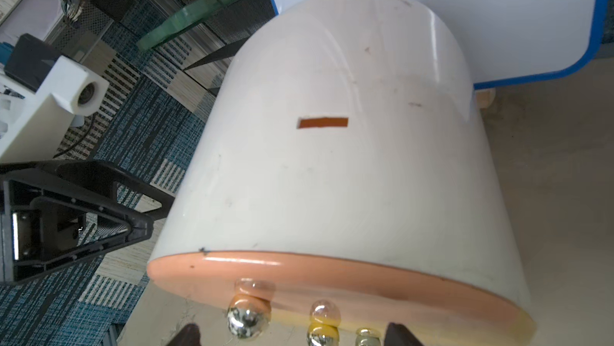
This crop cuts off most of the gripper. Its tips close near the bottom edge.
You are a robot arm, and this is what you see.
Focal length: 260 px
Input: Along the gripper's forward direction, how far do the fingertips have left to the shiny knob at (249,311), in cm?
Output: 2.8
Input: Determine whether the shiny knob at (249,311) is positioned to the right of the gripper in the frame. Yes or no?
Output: no
